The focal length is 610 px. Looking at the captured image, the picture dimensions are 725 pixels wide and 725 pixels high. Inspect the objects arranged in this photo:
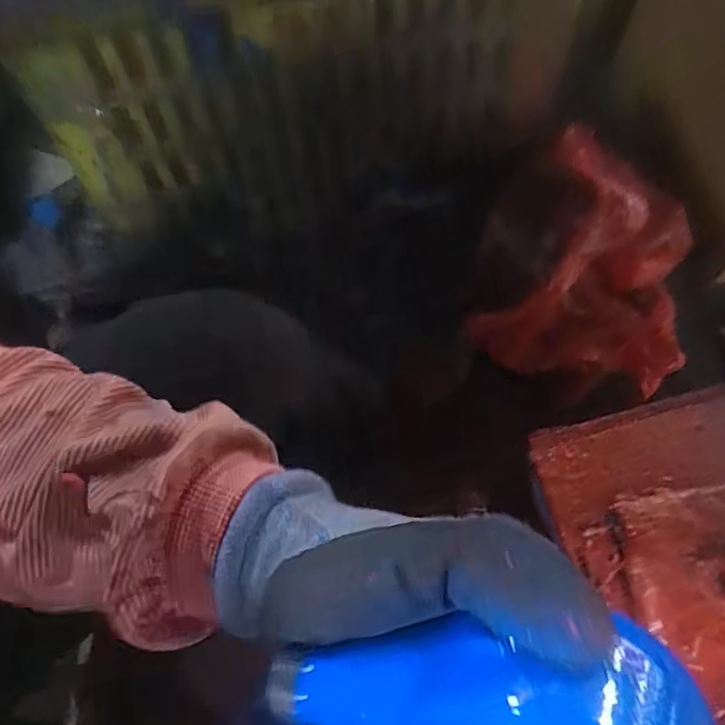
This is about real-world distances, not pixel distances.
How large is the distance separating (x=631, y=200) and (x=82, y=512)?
20.02 inches

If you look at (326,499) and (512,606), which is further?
(326,499)

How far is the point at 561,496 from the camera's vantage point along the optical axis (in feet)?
1.460

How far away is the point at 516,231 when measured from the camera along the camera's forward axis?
1.917 ft

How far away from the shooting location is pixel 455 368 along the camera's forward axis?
0.711 meters

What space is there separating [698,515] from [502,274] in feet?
0.974

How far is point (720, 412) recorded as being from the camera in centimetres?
46.3

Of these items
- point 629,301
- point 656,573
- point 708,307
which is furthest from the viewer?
point 708,307

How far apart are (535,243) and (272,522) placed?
1.489 ft

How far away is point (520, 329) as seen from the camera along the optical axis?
22.27 inches

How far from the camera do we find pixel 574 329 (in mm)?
564

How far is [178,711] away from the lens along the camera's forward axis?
62.2 cm

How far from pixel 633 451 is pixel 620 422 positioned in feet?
0.079

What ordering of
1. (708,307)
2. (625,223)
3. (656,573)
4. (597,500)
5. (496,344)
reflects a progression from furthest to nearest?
(708,307)
(496,344)
(625,223)
(597,500)
(656,573)

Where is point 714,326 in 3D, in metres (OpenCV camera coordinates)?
(0.474, -0.048, 0.818)

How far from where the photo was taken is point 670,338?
0.613 m

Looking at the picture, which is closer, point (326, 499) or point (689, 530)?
point (326, 499)

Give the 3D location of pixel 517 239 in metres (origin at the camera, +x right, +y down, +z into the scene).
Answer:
(0.150, -0.120, 0.588)

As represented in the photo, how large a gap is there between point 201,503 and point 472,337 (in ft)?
1.330

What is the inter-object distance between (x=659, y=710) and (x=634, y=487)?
325mm

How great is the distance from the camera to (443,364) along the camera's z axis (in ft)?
2.308

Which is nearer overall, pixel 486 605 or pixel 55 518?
pixel 486 605

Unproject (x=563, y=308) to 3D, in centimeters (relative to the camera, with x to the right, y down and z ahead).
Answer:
(17.9, -4.9, 54.2)
